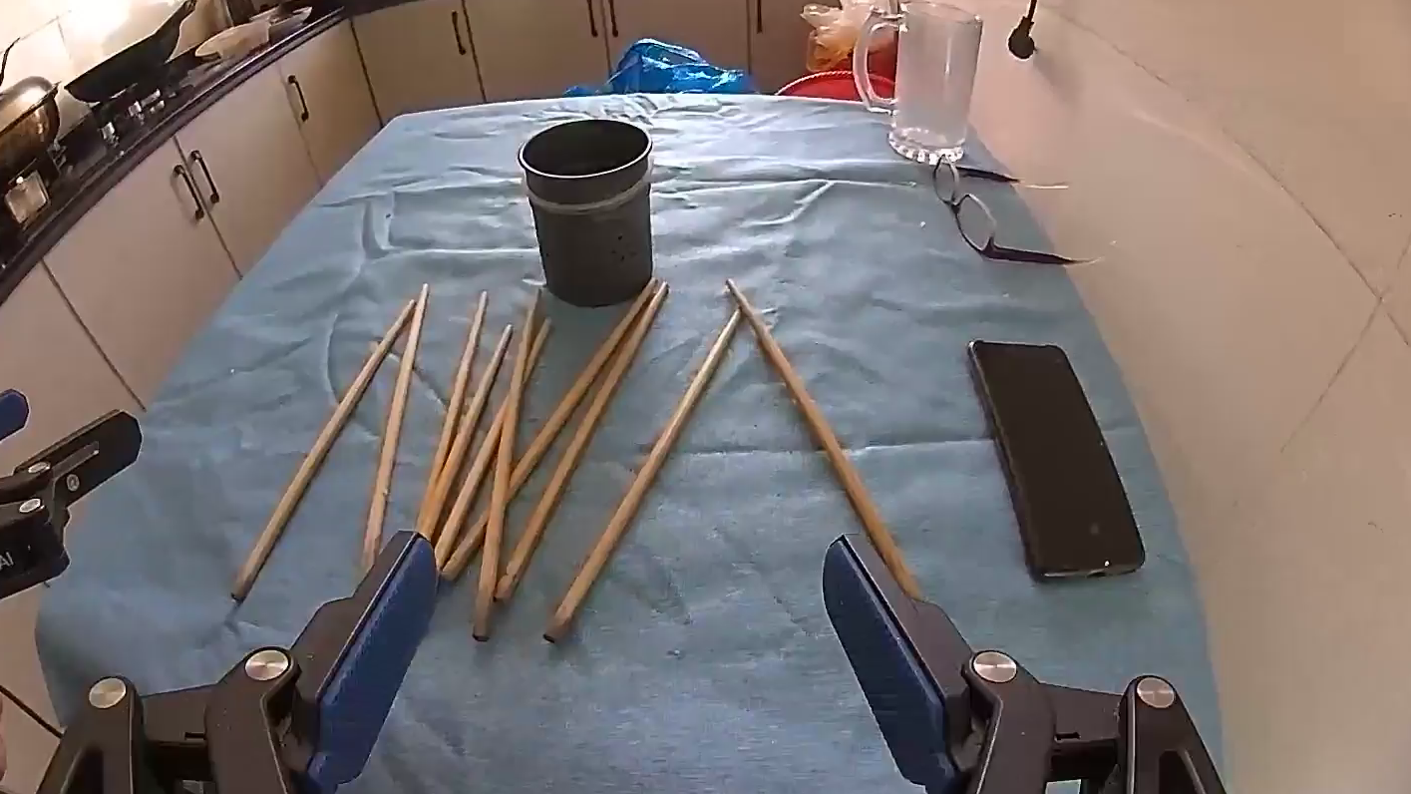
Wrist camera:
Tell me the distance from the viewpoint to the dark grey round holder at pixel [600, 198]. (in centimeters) Approximately 33.9 centimeters
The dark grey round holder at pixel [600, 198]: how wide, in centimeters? Approximately 7.1 centimeters
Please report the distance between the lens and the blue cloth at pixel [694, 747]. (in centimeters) Approximately 20.8 centimeters
